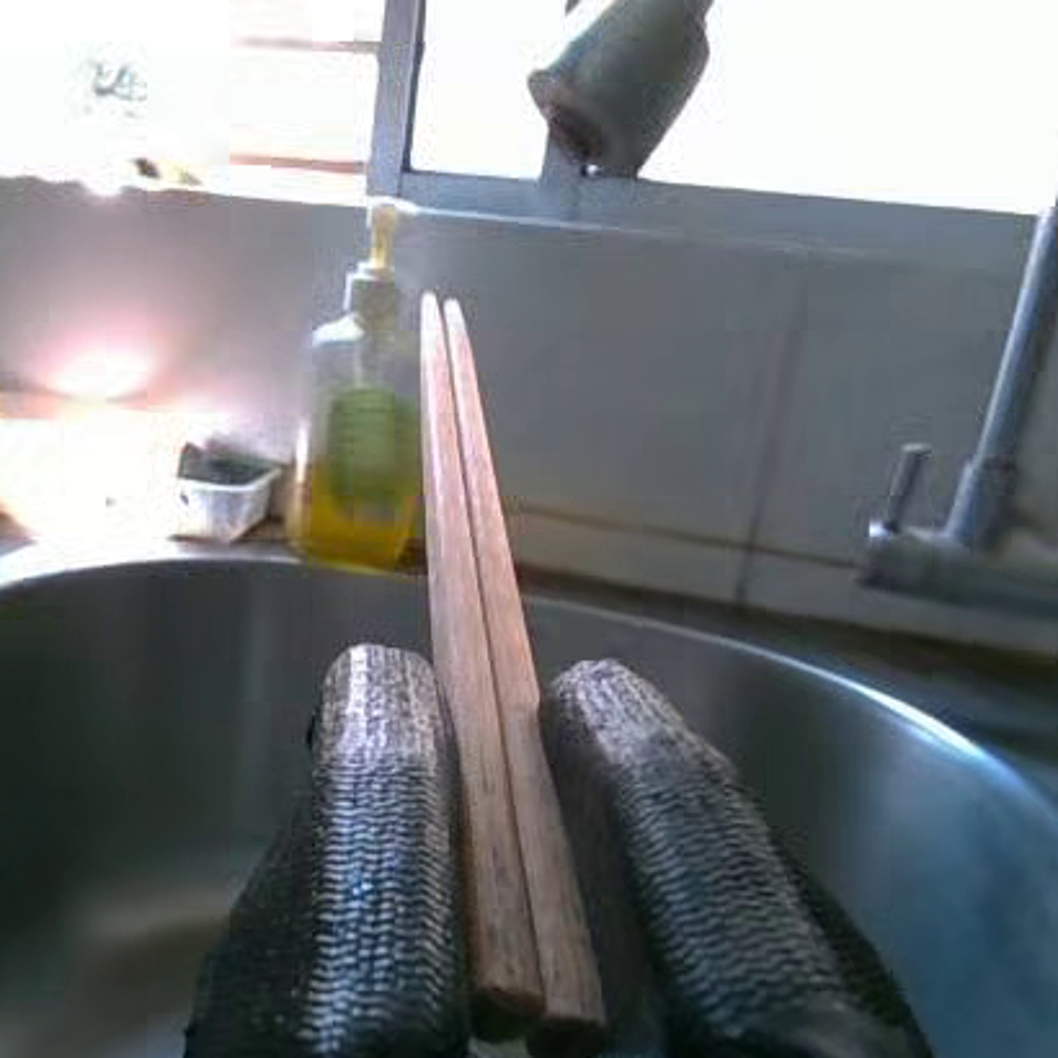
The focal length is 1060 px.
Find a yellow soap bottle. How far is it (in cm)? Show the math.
Position in the image: (357, 496)
Edge pixels: (348, 564), (390, 203)
Span in pixels = √((390 − 348)² + (564 − 203)²) = 363 px
True span ≈ 18.8 cm
Distance from the camera = focal length × true span / span in pixels = 1060 × 18.8 / 363 = 54.9 cm
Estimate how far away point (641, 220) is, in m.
0.593
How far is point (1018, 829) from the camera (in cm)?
38.0
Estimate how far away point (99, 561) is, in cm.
52.4
